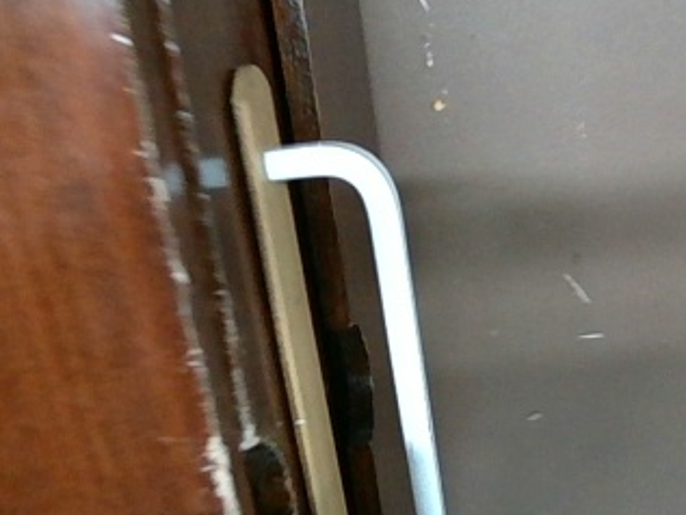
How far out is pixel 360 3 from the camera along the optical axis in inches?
13.76

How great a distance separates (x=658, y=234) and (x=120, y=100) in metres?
0.261

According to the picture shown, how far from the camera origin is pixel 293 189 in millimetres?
226

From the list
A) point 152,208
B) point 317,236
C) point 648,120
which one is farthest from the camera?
point 648,120

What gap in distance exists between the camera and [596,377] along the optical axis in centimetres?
37.3

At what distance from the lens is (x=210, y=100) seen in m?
0.185

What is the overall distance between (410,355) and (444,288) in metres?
0.158

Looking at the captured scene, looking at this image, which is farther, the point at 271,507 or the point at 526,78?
the point at 526,78

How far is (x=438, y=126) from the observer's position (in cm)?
35.6

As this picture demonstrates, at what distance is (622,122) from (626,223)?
0.145ft

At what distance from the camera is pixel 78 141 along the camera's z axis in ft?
0.538

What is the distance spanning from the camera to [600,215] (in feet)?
1.160

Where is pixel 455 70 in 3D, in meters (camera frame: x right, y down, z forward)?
(0.048, -0.078, 0.349)

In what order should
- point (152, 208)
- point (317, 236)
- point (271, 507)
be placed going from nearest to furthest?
point (152, 208) < point (271, 507) < point (317, 236)

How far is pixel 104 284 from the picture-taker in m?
0.171

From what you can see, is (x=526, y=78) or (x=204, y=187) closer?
(x=204, y=187)

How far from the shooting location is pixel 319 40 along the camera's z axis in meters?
0.262

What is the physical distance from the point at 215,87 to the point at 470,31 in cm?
18.5

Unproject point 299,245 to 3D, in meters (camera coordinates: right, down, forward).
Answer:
(-0.011, -0.003, 0.225)

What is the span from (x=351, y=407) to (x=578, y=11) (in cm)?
19.7

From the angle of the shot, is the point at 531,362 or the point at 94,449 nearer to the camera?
the point at 94,449

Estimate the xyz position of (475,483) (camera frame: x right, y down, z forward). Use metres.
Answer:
(0.064, 0.109, 0.397)

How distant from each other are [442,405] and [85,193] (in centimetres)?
25.5
